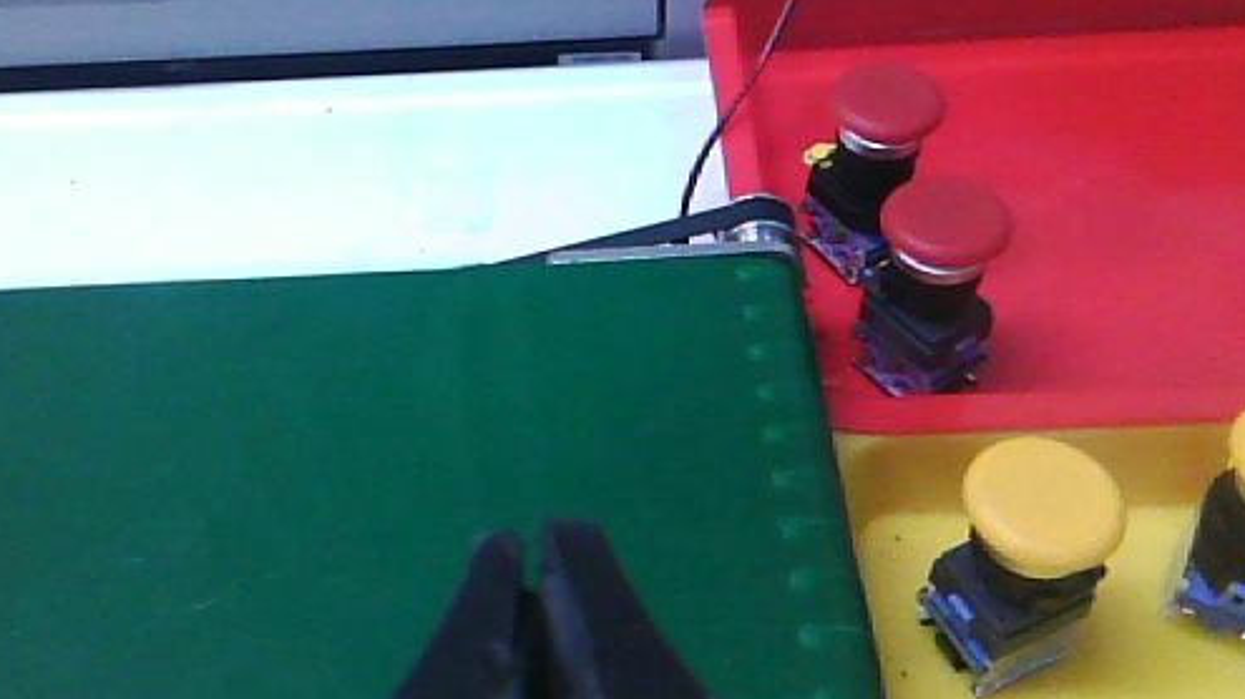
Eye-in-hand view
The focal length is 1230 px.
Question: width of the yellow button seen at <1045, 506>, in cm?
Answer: ~3.6 centimeters

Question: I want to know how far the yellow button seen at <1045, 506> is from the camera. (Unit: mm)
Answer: ~301 millimeters

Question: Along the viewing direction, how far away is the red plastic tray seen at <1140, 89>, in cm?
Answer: ~51.4 centimeters

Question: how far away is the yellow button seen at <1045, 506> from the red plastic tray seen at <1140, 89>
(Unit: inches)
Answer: ~11.1 inches

